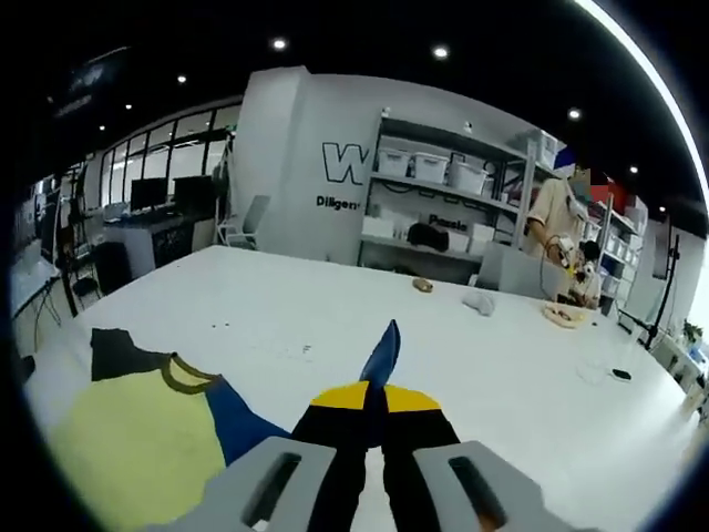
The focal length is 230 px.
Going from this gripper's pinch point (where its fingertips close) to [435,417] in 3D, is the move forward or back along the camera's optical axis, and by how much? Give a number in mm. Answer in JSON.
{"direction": "back", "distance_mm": 53}

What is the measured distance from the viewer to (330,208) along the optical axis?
251.3 cm

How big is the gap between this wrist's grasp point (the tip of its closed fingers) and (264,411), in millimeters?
271

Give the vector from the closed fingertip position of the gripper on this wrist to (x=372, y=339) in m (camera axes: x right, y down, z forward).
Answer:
(0.000, 0.086, 0.396)

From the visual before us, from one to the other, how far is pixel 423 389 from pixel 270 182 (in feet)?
8.003

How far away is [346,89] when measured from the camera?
2.035m

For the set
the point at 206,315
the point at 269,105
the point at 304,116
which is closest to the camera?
the point at 206,315

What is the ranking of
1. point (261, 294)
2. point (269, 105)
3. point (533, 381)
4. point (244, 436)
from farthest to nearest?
point (269, 105) > point (261, 294) > point (533, 381) > point (244, 436)

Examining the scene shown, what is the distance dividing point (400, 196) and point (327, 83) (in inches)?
65.89

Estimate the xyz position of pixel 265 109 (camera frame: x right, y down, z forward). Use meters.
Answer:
(-1.135, -1.869, 1.905)

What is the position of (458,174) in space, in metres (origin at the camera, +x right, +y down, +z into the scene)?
(0.776, -0.891, 1.772)

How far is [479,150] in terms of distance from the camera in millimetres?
1975

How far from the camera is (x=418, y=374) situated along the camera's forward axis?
43.2cm

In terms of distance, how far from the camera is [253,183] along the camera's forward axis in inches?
85.35

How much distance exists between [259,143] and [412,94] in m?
1.792

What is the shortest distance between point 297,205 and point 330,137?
86.7 centimetres

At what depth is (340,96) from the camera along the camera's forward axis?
2.072 m

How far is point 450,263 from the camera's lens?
2.469m

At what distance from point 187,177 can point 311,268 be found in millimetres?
3360

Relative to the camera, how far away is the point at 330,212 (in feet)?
8.289

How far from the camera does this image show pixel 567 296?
1015mm

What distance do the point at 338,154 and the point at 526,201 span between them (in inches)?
79.05

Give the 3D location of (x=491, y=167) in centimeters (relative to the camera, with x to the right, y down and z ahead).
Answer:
(145.4, -129.9, 226.5)

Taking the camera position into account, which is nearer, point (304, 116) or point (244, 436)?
point (244, 436)

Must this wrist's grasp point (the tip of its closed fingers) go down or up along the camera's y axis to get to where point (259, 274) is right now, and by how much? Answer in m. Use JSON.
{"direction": "up", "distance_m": 0.069}
